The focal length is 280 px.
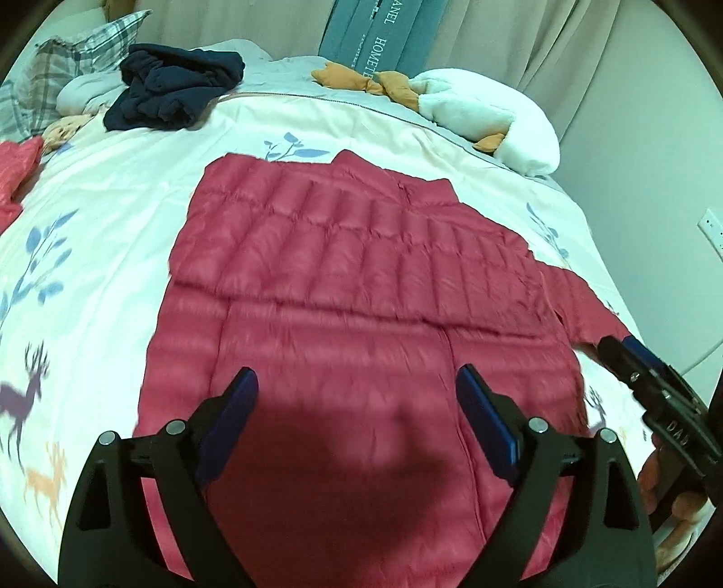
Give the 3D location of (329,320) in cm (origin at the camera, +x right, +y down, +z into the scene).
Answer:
(-2.1, 1.9, 19.7)

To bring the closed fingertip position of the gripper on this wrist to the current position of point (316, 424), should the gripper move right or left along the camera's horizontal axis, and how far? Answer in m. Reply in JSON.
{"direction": "left", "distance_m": 0.024}

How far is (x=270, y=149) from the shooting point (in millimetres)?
398

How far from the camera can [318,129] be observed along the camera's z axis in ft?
1.555

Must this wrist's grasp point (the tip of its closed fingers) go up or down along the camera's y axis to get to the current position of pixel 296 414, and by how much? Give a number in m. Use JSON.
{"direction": "down", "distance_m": 0.035}

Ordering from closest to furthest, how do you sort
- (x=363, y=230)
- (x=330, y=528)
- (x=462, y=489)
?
(x=330, y=528)
(x=462, y=489)
(x=363, y=230)

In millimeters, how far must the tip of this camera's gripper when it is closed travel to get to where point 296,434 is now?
58

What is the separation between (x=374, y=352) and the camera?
0.619 ft

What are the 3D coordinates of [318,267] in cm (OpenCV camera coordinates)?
(-3.1, -2.0, 21.6)

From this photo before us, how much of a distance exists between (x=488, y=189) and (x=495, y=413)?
0.597m

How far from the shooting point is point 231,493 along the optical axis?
0.110m

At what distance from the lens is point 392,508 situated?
122 mm

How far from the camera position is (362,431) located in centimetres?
15.1

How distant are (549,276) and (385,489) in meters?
0.368

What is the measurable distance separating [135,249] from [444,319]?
0.298m

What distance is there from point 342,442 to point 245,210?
0.195m

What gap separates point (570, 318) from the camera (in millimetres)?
294

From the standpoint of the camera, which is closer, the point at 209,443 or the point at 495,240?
the point at 209,443

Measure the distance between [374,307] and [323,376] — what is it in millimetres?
68

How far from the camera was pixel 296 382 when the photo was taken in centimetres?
16.1

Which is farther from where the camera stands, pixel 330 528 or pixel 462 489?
pixel 462 489

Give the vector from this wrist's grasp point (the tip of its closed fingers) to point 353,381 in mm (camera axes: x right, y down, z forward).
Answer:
(-3, 20, 40)

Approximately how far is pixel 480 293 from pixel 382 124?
16.63 inches

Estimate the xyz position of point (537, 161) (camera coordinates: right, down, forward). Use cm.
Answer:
(48.8, -36.2, 58.2)

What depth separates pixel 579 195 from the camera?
3.263 ft

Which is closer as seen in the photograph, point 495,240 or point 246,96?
point 495,240

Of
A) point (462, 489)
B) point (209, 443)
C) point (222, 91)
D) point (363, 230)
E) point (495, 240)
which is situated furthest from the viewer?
point (222, 91)
